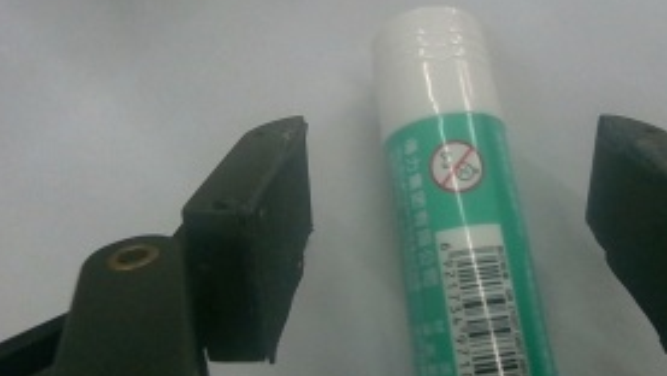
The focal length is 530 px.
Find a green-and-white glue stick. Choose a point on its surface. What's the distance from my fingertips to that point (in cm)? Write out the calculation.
Where the fingertips would meet: pixel (454, 189), depth ≈ 11.2 cm
Green-and-white glue stick: pixel (487, 369), depth ≈ 8.1 cm
Ahead = object depth - fingertip depth = 8.1 - 11.2 = -3.1 cm
Right of the fingertips ≈ 0.3 cm
Down from the fingertips ≈ 2.6 cm
Straight-line distance = sqrt(ahead^2 + right^2 + down^2) = sqrt((-3.1)^2 + 0.3^2 + 2.6^2) = 4.1 cm
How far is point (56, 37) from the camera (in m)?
0.141
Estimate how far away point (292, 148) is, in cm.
8.9
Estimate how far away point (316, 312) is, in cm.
11.0
